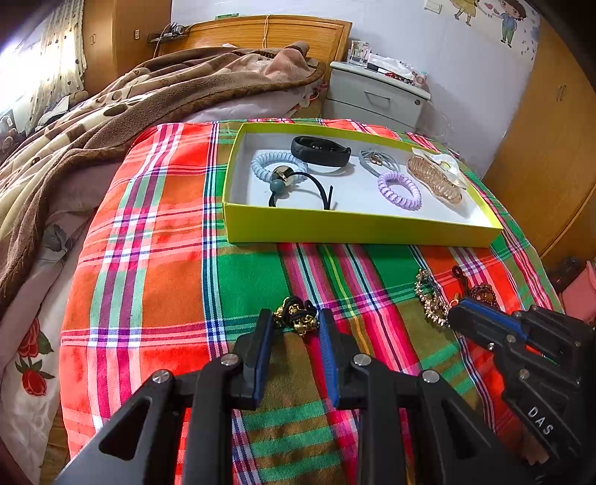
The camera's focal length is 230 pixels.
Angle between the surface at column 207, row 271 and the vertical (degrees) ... 90
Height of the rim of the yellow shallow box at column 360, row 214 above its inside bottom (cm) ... 3.1
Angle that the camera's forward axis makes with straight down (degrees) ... 41
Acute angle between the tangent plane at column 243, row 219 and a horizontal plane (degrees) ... 90
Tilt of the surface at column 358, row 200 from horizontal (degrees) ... 0
